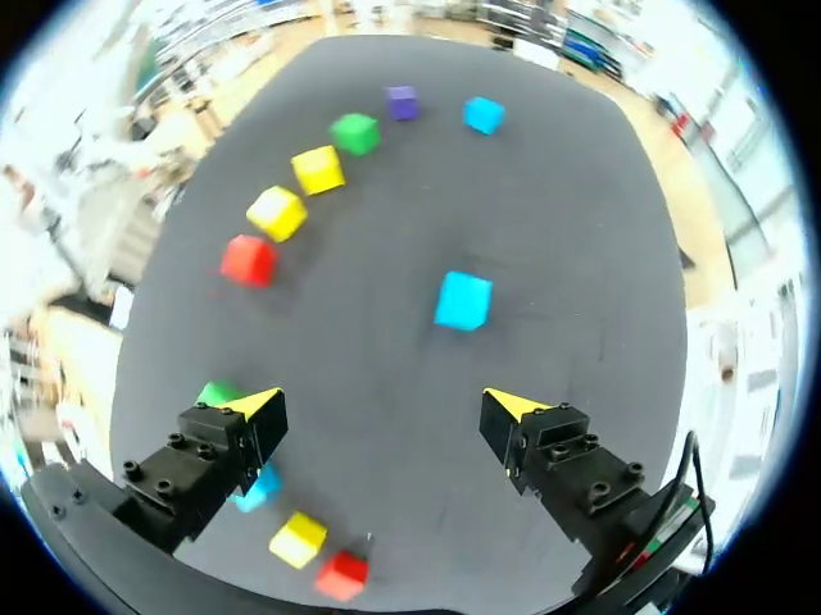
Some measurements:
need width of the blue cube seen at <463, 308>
3.4 cm
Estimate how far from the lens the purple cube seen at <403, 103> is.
24.2 cm
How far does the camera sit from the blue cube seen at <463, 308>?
17.3 cm
